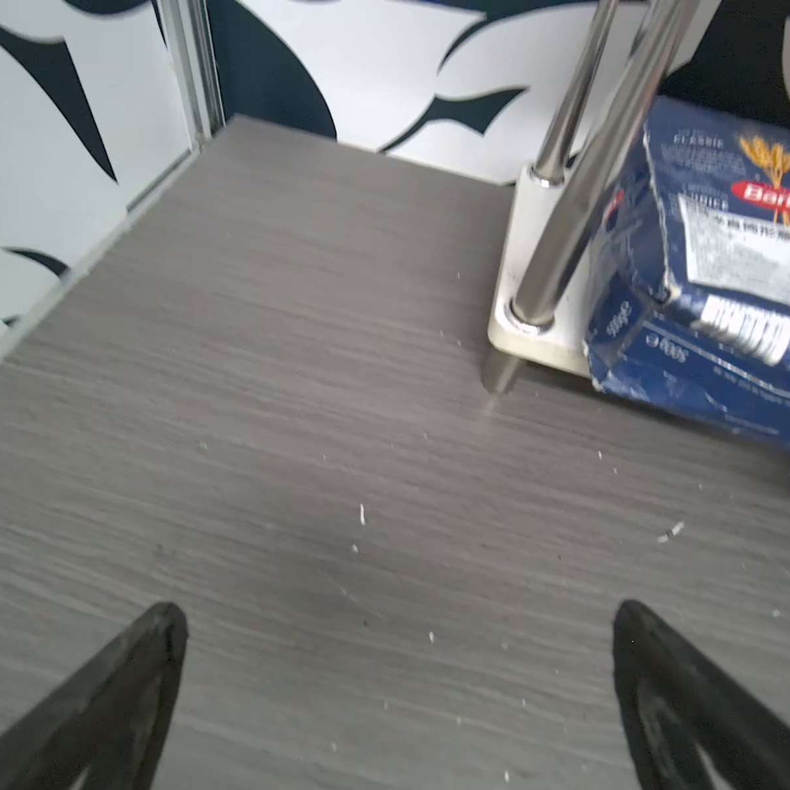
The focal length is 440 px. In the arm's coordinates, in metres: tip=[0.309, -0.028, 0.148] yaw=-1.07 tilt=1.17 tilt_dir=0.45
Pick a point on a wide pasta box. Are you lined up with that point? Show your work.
Wide pasta box: at (778, 319)
Going straight down, the gripper lands at: (351, 711)
Offset right in the image ≈ 0.163 m
Offset up in the image ≈ 0.112 m
Image right, in the arm's axes = (cos(yaw), sin(yaw)) = (cos(-1.07), sin(-1.07)) = (0.480, -0.877)
Image up, in the arm's axes = (-sin(yaw), cos(yaw)) = (0.877, 0.480)
Move = offset right × image right + offset up × image up = 0.163 × (0.480, -0.877) + 0.112 × (0.877, 0.480) = (0.176, -0.089) m
Target = tip + move = (0.309, -0.028) + (0.176, -0.089) = (0.485, -0.117) m
Length of the move = √(0.176² + (-0.089)²) = 0.197 m
Lined up (within 0.02 m)? 0.197 ≥ 0.02, so no
